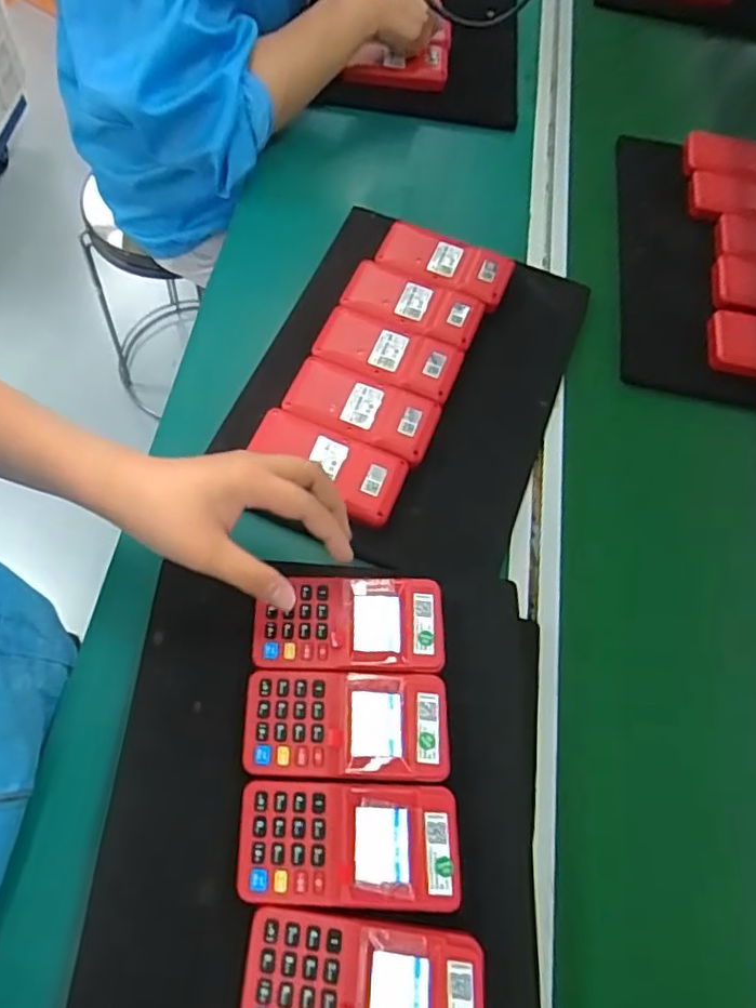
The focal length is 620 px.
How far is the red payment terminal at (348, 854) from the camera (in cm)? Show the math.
Endpoints: (237, 843), (458, 850)
True span ≈ 12.6 cm
Span in pixels = √((458 - 237)² + (850 - 843)²) = 221 px
Distance = focal length · true span / span in pixels = 620 · 12.6 / 221 = 35.3 cm
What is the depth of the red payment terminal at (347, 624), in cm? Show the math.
Endpoints: (253, 623), (443, 625)
True span ≈ 12.6 cm
Span in pixels = √((443 - 253)² + (625 - 623)²) = 190 px
Distance = focal length · true span / span in pixels = 620 · 12.6 / 190 = 41.1 cm
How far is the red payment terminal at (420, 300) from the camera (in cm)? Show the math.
Endpoints: (350, 281), (478, 328)
True span ≈ 12.2 cm
Span in pixels = √((478 - 350)² + (328 - 281)²) = 136 px
Distance = focal length · true span / span in pixels = 620 · 12.2 / 136 = 55.6 cm
